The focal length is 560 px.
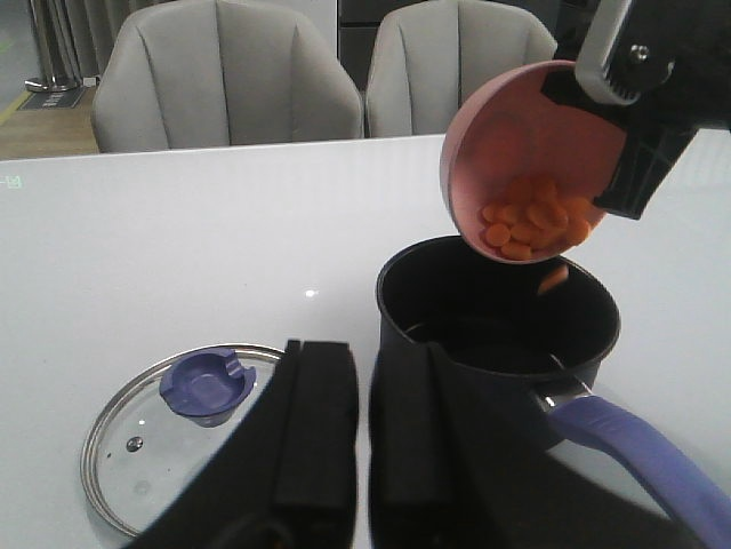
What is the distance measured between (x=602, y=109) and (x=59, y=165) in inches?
28.87

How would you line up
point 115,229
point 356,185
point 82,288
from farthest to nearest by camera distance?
point 356,185 → point 115,229 → point 82,288

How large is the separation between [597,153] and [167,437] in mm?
362

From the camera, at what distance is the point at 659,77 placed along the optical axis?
23.0 cm

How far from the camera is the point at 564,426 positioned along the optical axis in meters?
0.322

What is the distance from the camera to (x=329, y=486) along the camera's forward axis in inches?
2.95

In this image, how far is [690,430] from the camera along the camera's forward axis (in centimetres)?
41.7

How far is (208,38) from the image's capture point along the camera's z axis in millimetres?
1090

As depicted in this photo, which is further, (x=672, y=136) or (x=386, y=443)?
(x=672, y=136)

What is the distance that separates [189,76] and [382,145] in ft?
1.431

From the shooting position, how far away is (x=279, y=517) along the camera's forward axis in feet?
0.236

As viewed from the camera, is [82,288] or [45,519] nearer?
[45,519]

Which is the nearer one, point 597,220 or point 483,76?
point 597,220

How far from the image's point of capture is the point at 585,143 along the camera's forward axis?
0.391 m

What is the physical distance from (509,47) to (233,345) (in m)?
0.987

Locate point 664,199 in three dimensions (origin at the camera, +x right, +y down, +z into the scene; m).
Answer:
(0.399, -0.066, 0.757)

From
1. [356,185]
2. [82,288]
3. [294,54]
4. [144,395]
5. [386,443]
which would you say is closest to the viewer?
[386,443]

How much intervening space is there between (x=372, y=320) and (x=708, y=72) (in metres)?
0.334

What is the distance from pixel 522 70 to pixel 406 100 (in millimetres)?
850

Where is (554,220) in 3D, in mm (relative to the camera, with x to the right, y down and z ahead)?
(133, -21, 399)

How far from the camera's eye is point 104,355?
1.552 ft

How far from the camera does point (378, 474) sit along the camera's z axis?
84mm

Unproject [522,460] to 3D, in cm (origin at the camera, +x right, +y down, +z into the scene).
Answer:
(2.0, 2.8, 7.4)
